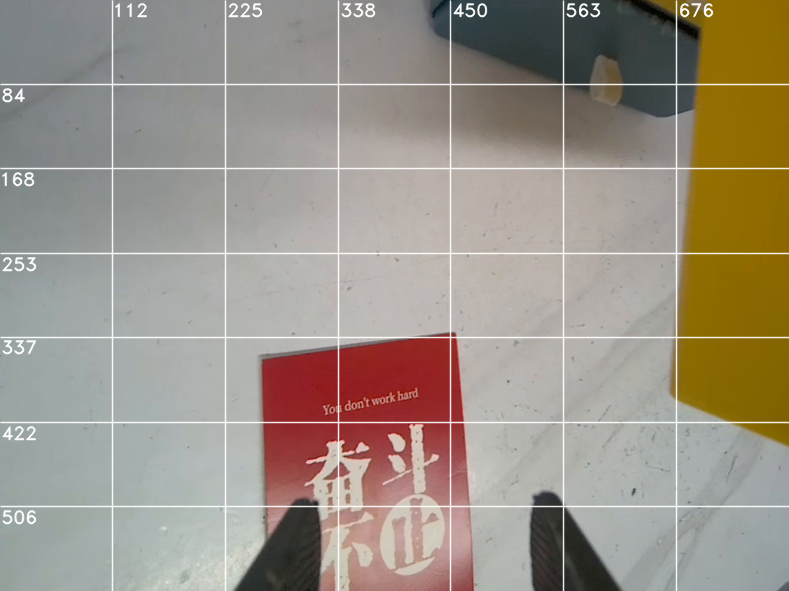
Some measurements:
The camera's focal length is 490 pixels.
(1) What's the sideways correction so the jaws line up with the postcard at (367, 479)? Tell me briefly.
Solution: Close to 0.021 m left.
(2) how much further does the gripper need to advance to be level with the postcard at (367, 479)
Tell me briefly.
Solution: Approximately 0.093 m.
